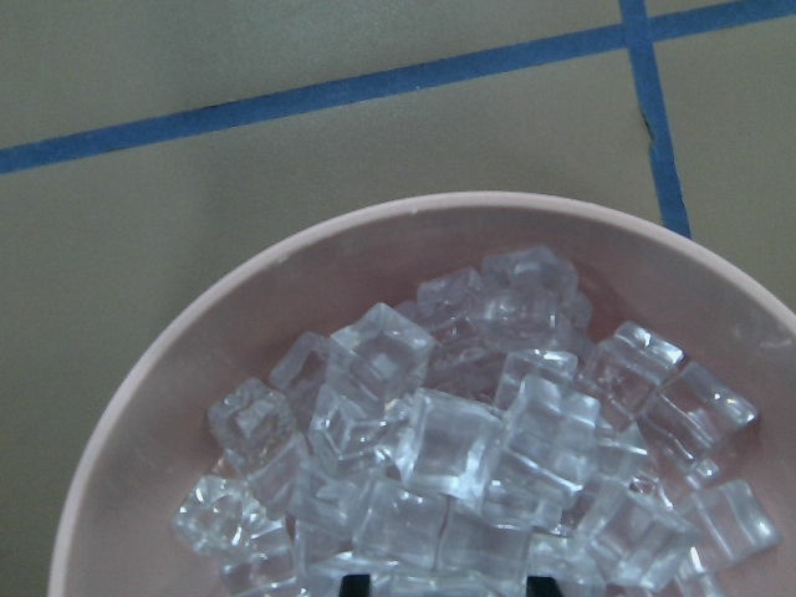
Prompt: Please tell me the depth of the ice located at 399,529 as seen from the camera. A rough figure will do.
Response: Around 17 cm.

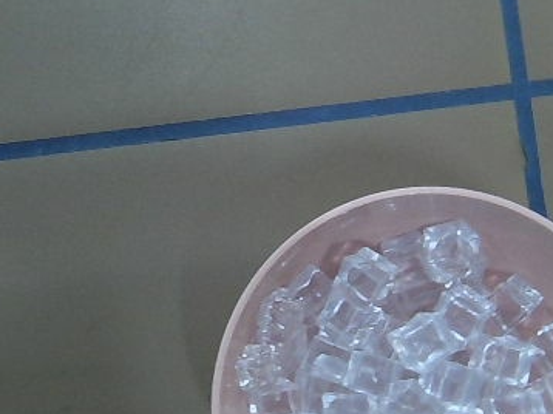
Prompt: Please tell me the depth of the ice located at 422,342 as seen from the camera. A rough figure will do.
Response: Around 37 cm.

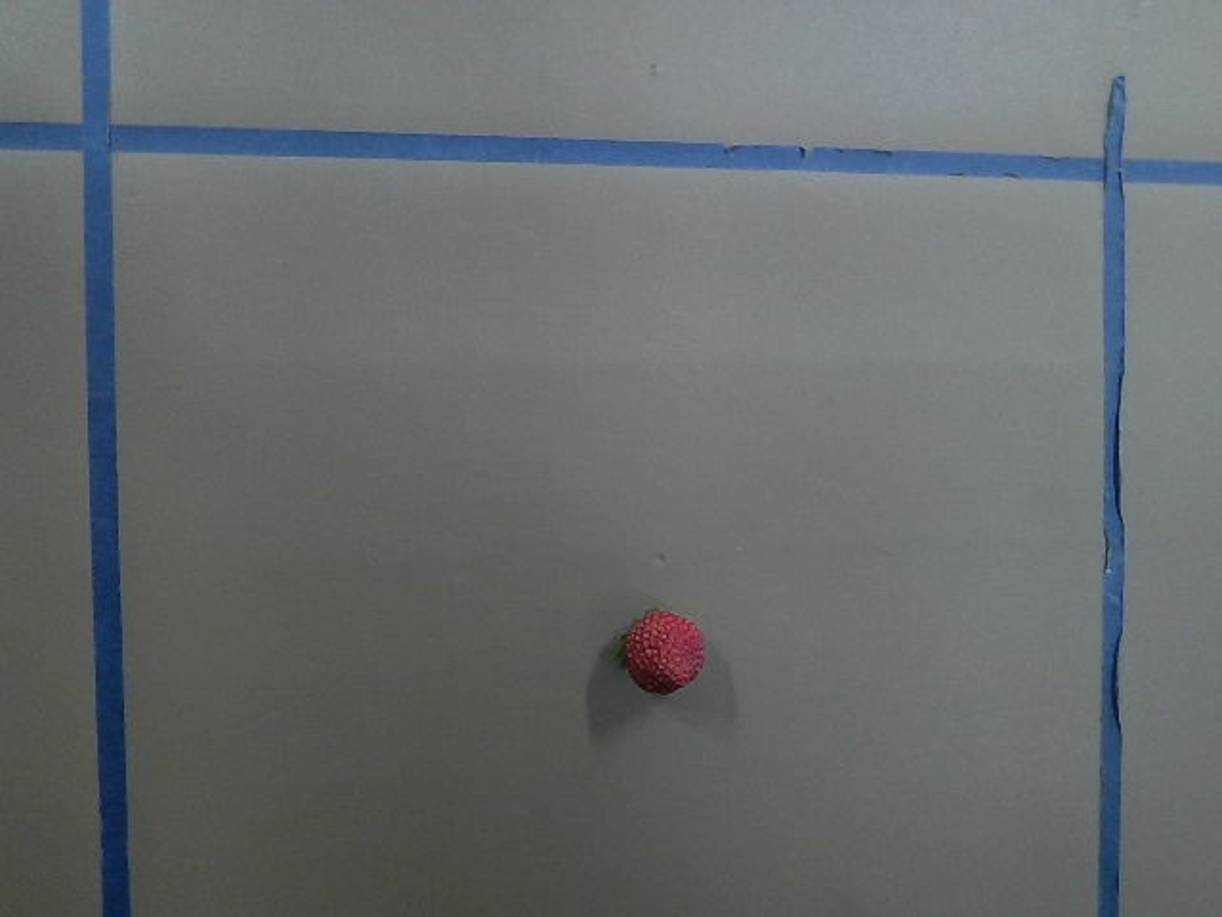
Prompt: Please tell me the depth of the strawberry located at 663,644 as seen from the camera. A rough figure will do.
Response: Around 32 cm.

